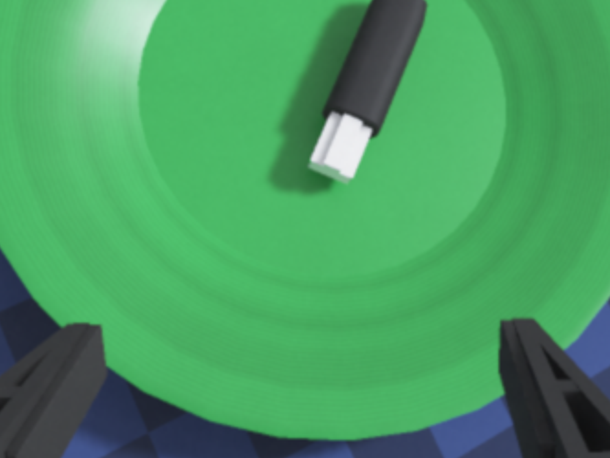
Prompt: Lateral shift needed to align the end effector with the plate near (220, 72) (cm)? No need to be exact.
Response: Left 3 cm.

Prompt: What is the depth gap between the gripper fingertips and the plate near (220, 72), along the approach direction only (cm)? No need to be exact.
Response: About 12 cm.

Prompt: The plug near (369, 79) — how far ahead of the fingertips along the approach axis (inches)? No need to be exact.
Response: About 4 in.

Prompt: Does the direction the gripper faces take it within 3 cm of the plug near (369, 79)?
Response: Yes.

